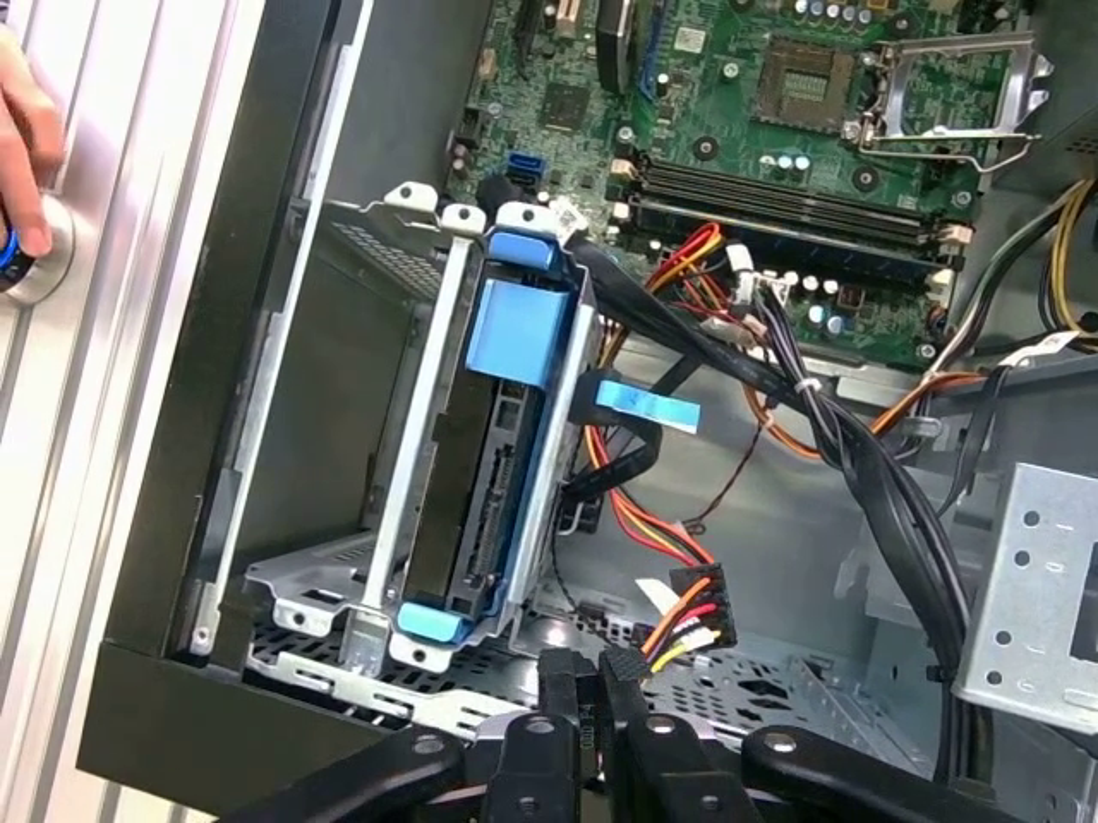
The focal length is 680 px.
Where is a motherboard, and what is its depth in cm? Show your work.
Location: (669, 115)
Edges: (473, 85), (979, 190)
Size in pixels = √((979 - 473)² + (190 - 85)²) = 517 px
Real size ≈ 24.4 cm
Distance = focal length · real size / size in pixels = 680 · 24.4 / 517 = 32.1 cm
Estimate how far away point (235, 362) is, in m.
0.180
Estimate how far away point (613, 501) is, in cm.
25.3
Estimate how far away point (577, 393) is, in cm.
17.5
